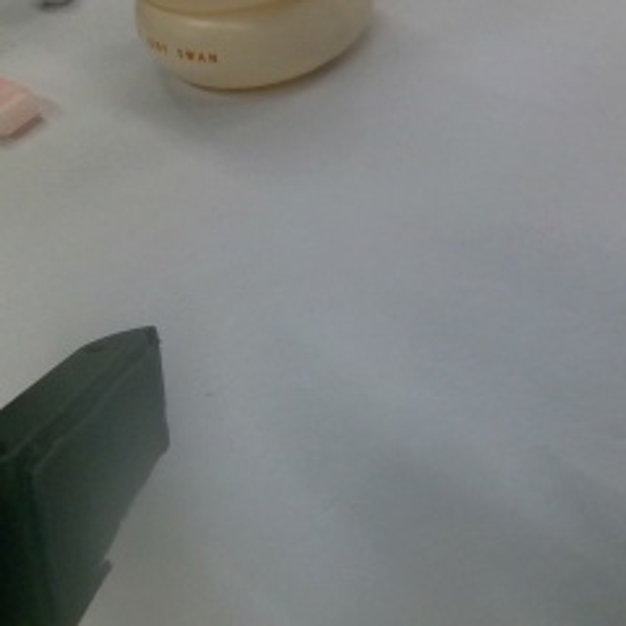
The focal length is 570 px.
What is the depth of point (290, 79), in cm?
23.3
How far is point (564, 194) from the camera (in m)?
0.17
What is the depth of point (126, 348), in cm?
8.7
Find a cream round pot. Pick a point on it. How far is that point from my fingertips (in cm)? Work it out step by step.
Where the fingertips would meet: pixel (408, 356), depth ≈ 11.2 cm
Cream round pot: pixel (249, 45), depth ≈ 20.9 cm
Ahead = object depth - fingertip depth = 20.9 - 11.2 = 9.7 cm
Right of the fingertips ≈ -5.1 cm
Down from the fingertips ≈ -10.8 cm
Distance = √(ahead² + right² + down²) = √(9.7² + (-5.1)² + (-10.8)²) = 15.4 cm
